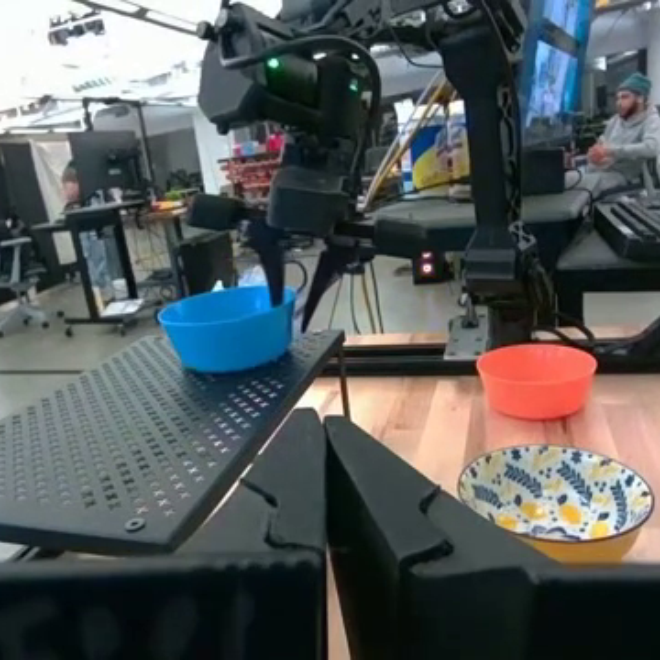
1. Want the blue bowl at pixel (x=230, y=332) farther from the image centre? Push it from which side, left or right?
right
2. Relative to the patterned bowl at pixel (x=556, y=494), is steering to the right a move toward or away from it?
toward
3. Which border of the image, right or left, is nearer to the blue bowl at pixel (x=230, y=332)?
left
